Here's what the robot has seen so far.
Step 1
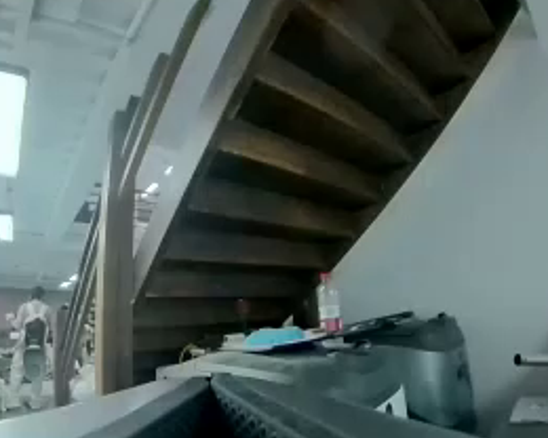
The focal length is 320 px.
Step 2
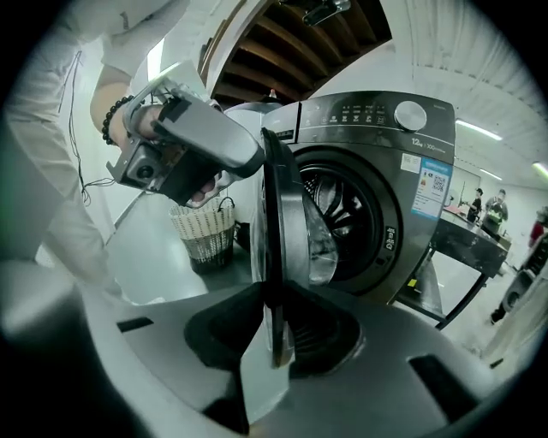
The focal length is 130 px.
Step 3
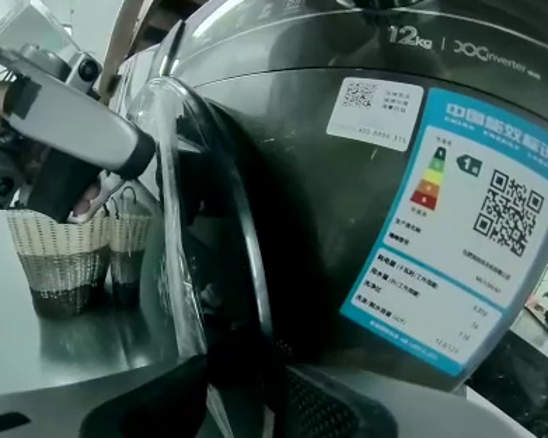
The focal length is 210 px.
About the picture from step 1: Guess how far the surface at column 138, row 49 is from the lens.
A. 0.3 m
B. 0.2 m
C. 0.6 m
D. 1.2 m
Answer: D
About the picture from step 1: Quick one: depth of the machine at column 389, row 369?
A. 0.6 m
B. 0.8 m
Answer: B
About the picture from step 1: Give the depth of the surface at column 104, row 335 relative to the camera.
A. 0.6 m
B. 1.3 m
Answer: B
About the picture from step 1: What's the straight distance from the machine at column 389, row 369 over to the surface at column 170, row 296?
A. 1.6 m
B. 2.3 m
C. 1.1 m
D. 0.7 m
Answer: C
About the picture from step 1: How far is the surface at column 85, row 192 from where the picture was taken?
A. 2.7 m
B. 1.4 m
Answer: A
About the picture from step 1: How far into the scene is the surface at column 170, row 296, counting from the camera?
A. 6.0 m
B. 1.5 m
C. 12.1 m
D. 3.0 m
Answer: B
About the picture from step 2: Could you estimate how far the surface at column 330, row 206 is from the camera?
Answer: 0.4 m.
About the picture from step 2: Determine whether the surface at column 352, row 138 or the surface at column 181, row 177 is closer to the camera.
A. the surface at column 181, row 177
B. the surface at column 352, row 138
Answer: A
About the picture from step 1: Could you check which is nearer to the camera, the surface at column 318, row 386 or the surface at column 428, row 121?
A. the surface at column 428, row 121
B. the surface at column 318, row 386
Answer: B
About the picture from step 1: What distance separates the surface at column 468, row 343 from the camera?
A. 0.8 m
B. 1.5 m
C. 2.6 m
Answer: B
